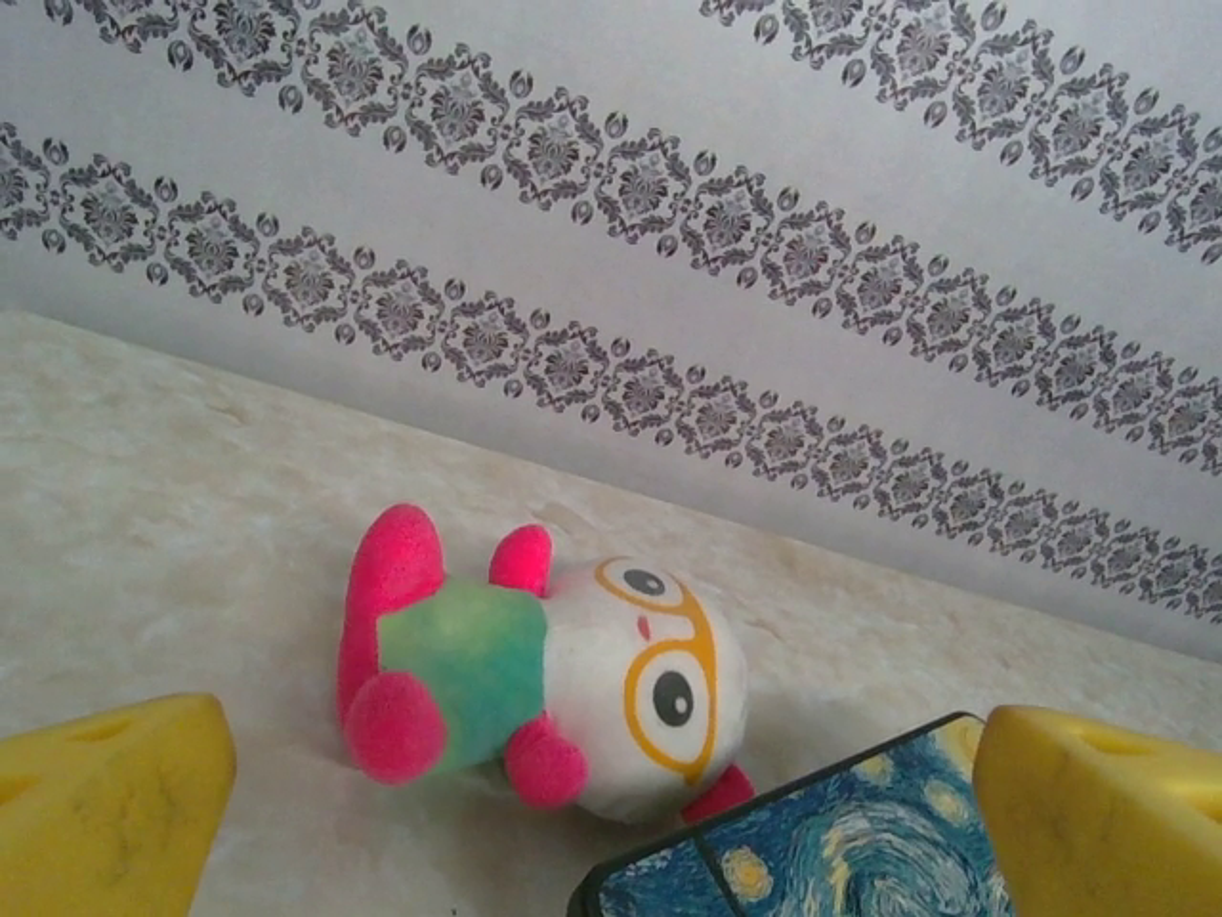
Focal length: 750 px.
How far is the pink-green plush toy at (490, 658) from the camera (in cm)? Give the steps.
Actual size ≈ 17.9 cm
Edge pixels: (343, 635), (746, 700)
Size in pixels = √((746 - 343)² + (700 - 635)²) = 408 px
Distance = focal length × actual size / size in pixels = 750 × 17.9 / 408 = 32.9 cm
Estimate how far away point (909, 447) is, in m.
0.59
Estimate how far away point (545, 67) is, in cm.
42.9
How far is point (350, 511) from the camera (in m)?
0.43
